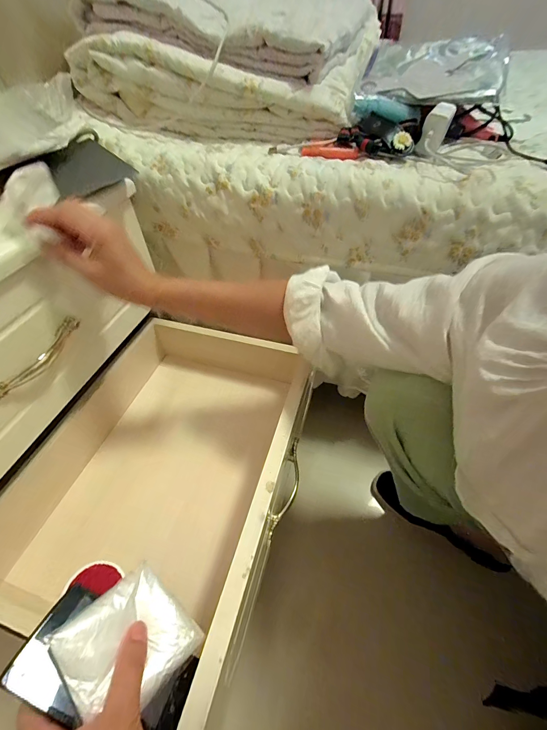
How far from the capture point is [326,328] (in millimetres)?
336

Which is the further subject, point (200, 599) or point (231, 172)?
point (231, 172)

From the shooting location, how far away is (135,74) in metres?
0.457

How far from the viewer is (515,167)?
0.410m

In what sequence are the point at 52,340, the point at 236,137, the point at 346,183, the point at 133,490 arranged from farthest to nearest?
the point at 236,137 → the point at 133,490 → the point at 346,183 → the point at 52,340

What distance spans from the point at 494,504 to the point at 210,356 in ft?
1.627

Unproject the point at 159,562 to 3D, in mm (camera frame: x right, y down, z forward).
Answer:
(-150, 260, 399)

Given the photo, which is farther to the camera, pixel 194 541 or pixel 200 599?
pixel 194 541

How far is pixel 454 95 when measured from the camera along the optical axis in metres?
0.454

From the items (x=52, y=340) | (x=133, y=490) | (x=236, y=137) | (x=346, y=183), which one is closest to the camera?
(x=52, y=340)

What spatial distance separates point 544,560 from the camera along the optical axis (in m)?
0.215

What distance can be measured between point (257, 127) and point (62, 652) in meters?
0.659

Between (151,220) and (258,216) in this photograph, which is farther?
(151,220)

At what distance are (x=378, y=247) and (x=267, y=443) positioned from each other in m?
0.356

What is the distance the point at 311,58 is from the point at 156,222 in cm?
32.2

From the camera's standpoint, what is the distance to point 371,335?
0.278 meters

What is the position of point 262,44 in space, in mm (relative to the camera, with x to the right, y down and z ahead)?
(-16, -455, 430)

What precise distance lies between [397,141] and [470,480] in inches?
17.64

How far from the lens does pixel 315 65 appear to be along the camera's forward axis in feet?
1.429

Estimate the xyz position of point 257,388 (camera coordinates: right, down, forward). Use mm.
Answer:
(-29, 43, 559)

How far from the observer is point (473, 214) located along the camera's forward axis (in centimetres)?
38.4

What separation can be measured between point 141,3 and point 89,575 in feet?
2.408

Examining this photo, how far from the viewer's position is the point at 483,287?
22.0 cm
